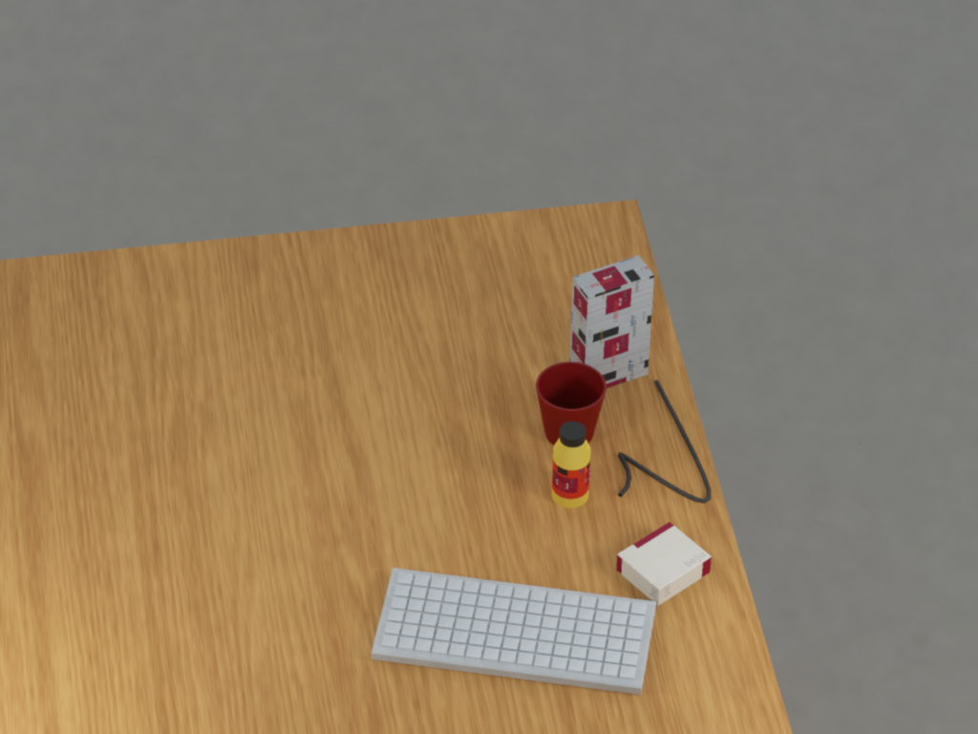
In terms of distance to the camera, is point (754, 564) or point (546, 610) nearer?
point (546, 610)

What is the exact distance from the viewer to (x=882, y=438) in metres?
4.837

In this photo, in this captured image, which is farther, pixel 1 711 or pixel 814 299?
pixel 814 299

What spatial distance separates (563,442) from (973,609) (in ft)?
3.689

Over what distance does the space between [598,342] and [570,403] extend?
0.266 feet

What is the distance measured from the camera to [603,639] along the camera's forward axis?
3567 mm

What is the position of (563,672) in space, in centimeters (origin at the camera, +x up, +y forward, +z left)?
(-33.5, 353.6, -8.1)

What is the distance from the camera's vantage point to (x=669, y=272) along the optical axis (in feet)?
16.729

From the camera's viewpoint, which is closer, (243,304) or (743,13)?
(243,304)

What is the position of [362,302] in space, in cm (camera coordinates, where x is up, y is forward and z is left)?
(8.0, 398.7, 15.7)

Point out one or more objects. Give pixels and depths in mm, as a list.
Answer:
- box (663, 563): 3637 mm
- keyboard (515, 631): 3575 mm

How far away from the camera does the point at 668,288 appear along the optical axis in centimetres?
507.3

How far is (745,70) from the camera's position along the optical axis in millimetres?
5473

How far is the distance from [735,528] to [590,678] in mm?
1197

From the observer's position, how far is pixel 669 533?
367.0 cm

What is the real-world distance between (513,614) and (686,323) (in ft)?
4.883

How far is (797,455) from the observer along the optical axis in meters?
4.808

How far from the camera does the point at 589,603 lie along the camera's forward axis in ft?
11.831
